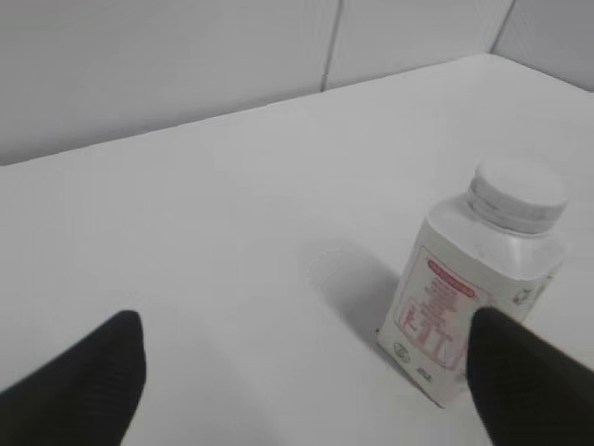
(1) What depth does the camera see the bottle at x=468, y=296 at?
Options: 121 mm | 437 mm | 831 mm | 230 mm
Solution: 230 mm
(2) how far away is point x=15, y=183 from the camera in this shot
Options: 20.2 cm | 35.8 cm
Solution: 35.8 cm
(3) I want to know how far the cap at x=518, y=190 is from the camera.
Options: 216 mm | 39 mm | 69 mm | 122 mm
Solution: 216 mm
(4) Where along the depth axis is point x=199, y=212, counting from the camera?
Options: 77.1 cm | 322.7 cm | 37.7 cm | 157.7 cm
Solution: 37.7 cm
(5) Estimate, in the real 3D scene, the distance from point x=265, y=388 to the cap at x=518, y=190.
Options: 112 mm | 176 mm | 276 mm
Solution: 176 mm
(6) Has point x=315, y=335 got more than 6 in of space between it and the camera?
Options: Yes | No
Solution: Yes
